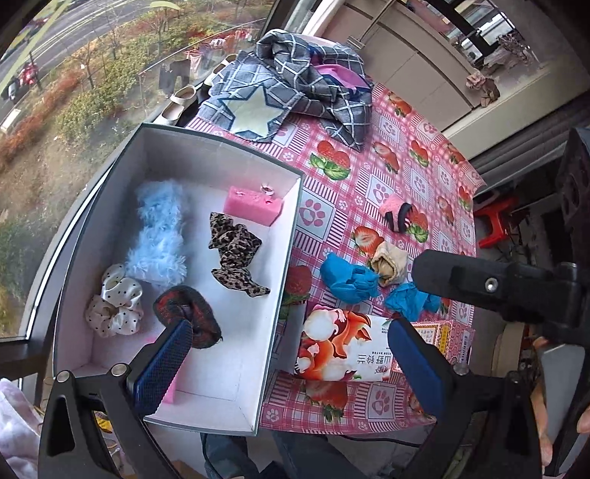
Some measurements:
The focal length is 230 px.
I need the actual distance from the spot at [372, 147] to the spot at [127, 321], not the on-screen one. Reply in plain English.
Answer: The distance separating the spot at [372, 147] and the spot at [127, 321] is roughly 55 cm.
need distance the spot at [261, 417] to the spot at [279, 126]
Reply in plain English.
Answer: The estimated distance from the spot at [279, 126] to the spot at [261, 417] is 46 cm.
Find the distance between the spot at [194, 150] and the spot at [166, 351]. Reply in plain English.
Answer: The segment joining the spot at [194, 150] and the spot at [166, 351] has a length of 24 cm.
Of the spot at [315, 367] and the spot at [127, 321], which lies nearer to the camera? Reply in plain English.
Answer: Between the spot at [315, 367] and the spot at [127, 321], the one that comes first in depth is the spot at [127, 321].
